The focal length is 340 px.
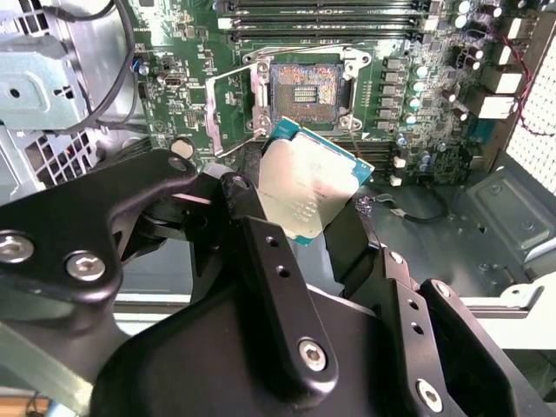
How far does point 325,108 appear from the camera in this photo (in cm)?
29.7

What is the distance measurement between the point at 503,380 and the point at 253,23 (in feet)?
0.862

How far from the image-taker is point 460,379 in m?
0.092

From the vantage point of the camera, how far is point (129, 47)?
26.0 centimetres

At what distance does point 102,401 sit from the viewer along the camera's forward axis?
5.1 cm

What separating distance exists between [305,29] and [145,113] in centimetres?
15.5

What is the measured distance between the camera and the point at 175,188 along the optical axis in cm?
9.8

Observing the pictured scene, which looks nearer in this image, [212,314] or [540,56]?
[212,314]

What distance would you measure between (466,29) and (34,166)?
1.129 ft

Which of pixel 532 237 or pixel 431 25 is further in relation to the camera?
pixel 431 25

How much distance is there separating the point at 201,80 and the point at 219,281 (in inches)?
9.34

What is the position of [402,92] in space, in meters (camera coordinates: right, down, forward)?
(0.106, -0.096, 0.289)

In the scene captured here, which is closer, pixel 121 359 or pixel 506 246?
pixel 121 359

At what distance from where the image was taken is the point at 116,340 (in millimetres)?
62

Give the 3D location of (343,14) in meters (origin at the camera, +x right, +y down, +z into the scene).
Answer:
(0.050, -0.144, 0.255)

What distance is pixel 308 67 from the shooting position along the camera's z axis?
27.7 centimetres

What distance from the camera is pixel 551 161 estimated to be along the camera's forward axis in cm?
23.0

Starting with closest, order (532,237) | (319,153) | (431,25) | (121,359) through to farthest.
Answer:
(121,359) → (319,153) → (532,237) → (431,25)

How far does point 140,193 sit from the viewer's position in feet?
0.281

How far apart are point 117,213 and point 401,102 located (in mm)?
275

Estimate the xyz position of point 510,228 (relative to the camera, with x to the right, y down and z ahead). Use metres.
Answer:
(0.165, 0.015, 0.240)

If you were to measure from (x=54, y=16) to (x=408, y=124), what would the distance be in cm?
30.6

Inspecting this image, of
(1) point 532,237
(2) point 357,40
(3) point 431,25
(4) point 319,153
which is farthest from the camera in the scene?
(2) point 357,40
